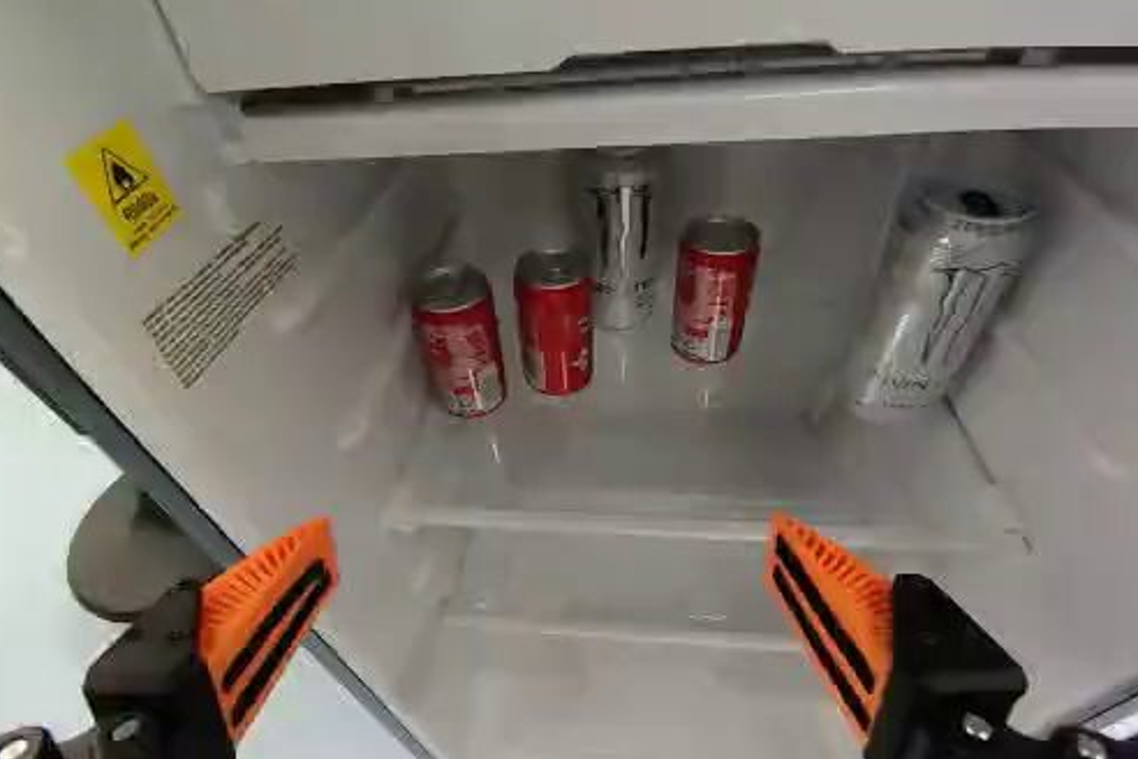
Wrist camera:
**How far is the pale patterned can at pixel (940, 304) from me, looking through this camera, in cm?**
The pale patterned can at pixel (940, 304) has a depth from the camera of 31.7 centimeters.

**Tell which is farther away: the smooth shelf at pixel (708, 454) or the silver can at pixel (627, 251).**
Of the smooth shelf at pixel (708, 454) and the silver can at pixel (627, 251), the camera is farther from the smooth shelf.

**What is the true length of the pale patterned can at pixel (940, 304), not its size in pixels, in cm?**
A ruler laid along the pale patterned can at pixel (940, 304) would read about 14.7 centimeters.

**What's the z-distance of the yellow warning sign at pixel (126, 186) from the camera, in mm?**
The distance from the camera to the yellow warning sign at pixel (126, 186) is 177 millimeters.

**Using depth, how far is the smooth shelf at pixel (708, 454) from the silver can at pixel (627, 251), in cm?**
The vector from the smooth shelf at pixel (708, 454) to the silver can at pixel (627, 251) has a length of 25.8 centimeters.

